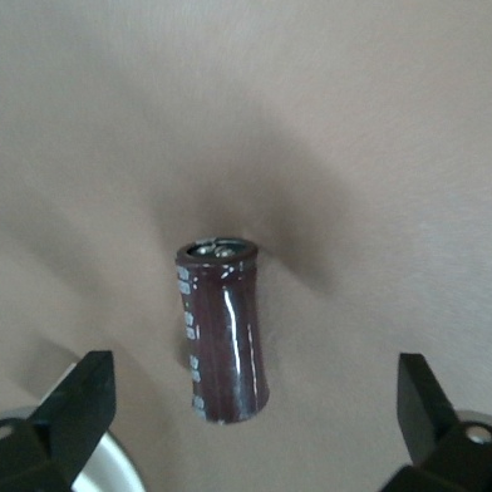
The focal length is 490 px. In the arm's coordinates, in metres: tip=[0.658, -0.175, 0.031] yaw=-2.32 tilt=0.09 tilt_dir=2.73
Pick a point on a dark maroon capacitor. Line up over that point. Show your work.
Dark maroon capacitor: at (222, 328)
Spot straight below the gripper: (256, 368)
Gap right in the image ≈ -0.011 m
Gap up in the image ≈ 0.017 m
Image right, in the arm's axes = (cos(yaw), sin(yaw)) = (cos(-2.32), sin(-2.32)) = (-0.681, -0.732)
Image up, in the arm's axes = (-sin(yaw), cos(yaw)) = (0.732, -0.681)
Move = gap right * image right + gap up * image up = -0.011 * (-0.681, -0.732) + 0.017 * (0.732, -0.681) = (0.020, -0.004) m
Goal = tip + move = (0.658, -0.175) + (0.020, -0.004) = (0.678, -0.179) m
Distance to move = sqrt(0.020^2 + (-0.004)^2) = 0.02040 m
Lined up before the move (within 0.02 m)? 0.02040 >= 0.02, so no
